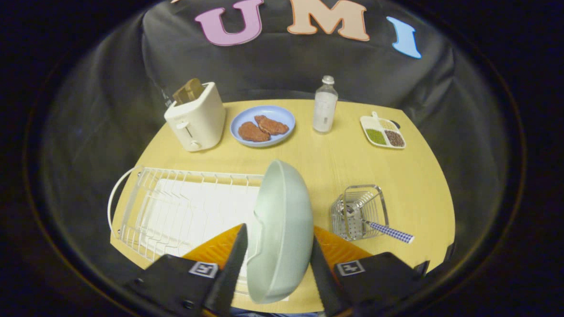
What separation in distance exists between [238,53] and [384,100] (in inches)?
28.30

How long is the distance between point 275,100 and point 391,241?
652 mm

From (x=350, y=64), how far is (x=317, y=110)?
39.6cm

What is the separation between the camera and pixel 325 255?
0.261 ft

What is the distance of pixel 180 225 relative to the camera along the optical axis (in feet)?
0.943

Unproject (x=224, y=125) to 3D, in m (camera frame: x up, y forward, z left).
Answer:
(0.128, 0.491, 0.193)

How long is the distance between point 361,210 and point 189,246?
40.3 centimetres

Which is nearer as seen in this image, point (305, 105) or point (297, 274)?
point (297, 274)

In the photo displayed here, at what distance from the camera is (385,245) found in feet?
0.796

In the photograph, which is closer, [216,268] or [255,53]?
[216,268]

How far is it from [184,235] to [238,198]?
0.177 meters

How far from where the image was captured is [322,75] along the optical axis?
0.588 metres

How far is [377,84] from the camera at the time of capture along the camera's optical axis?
55.4 centimetres

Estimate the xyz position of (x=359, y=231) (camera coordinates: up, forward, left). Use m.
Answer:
(-0.166, 0.258, -0.158)

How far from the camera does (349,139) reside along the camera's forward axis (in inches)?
17.56

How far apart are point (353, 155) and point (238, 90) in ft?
2.031

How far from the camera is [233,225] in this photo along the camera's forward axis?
294mm

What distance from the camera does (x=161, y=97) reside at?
614 millimetres

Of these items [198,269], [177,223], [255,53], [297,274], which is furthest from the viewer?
[255,53]

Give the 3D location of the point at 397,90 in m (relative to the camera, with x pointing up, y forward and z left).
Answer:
(0.393, 0.537, -0.563)

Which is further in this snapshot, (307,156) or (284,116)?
(284,116)

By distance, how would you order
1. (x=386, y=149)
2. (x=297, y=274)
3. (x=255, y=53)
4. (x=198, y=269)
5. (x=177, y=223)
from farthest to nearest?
(x=255, y=53) > (x=386, y=149) > (x=177, y=223) > (x=297, y=274) > (x=198, y=269)

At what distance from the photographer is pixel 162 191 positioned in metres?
0.335
